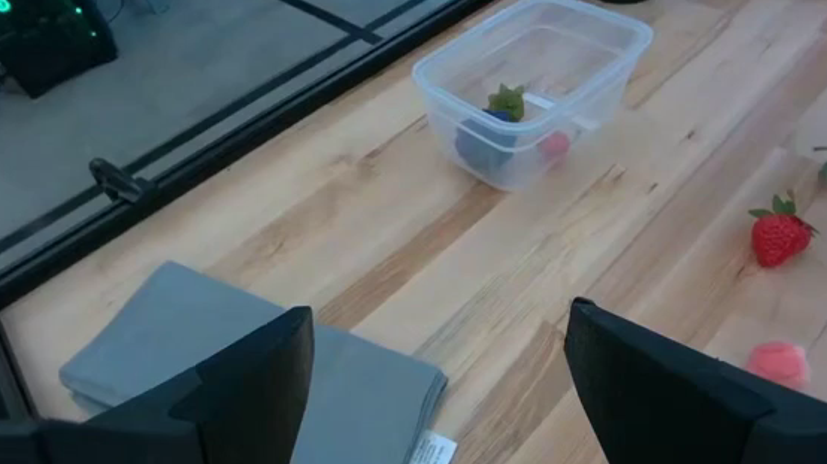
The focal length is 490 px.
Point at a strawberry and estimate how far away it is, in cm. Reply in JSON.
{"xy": [782, 233], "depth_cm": 31.9}
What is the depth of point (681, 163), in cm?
40.0
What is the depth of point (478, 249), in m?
0.37
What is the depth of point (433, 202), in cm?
40.7
